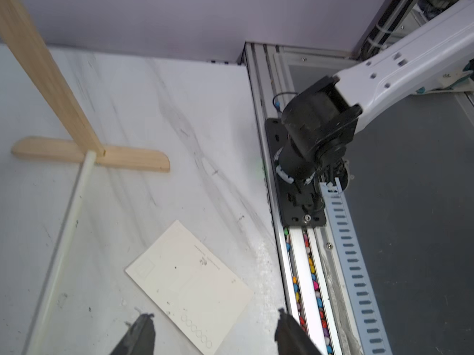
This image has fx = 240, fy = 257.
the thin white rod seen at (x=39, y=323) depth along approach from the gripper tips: 12.0 centimetres
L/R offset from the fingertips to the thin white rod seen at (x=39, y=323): left: 20.5 centimetres
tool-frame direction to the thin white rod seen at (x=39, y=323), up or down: down
